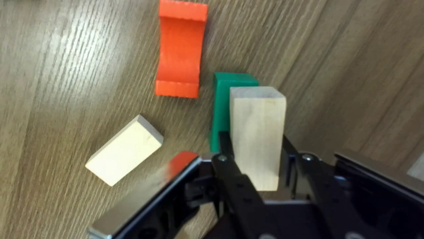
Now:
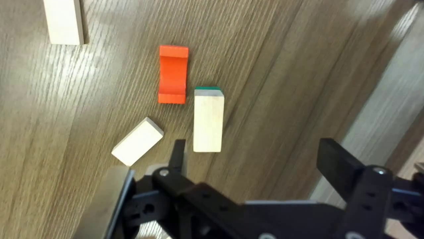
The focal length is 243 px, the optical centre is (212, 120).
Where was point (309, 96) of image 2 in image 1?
[383, 93]
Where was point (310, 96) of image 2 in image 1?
[384, 93]
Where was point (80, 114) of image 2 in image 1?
[40, 107]
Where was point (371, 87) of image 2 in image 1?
out of view
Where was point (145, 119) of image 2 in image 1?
[137, 117]
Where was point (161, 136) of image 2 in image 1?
[159, 144]
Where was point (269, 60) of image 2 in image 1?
[330, 35]
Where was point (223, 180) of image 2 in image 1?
hidden
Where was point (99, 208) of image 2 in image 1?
on the gripper
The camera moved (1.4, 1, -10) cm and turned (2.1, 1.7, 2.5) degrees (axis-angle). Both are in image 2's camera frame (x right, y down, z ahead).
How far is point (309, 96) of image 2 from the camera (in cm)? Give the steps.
In image 1: (383, 93)
Lens distortion: small
Without the rotation = (383, 93) rotated by (-2.1, -1.7, -2.5) degrees = (371, 95)
Parallax in x = 371 - 309 = 62 px
Pixels from centre = 371 - 212 = 159 px
Depth = (focal length * move right - pixels from centre * move ahead) / parallax = (243 * 1.4 - 159 * (-10)) / 62 = (340.2 - (-1590)) / 62 = 1930.2 / 62 = 31.1 cm
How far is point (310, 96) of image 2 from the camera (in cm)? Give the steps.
In image 1: (384, 93)
Lens distortion: small
Without the rotation = (384, 93) rotated by (-2.1, -1.7, -2.5) degrees = (372, 95)
Parallax in x = 372 - 310 = 62 px
Pixels from centre = 372 - 212 = 160 px
Depth = (focal length * move right - pixels from centre * move ahead) / parallax = (243 * 1.4 - 160 * (-10)) / 62 = (340.2 - (-1600)) / 62 = 1940.2 / 62 = 31.3 cm
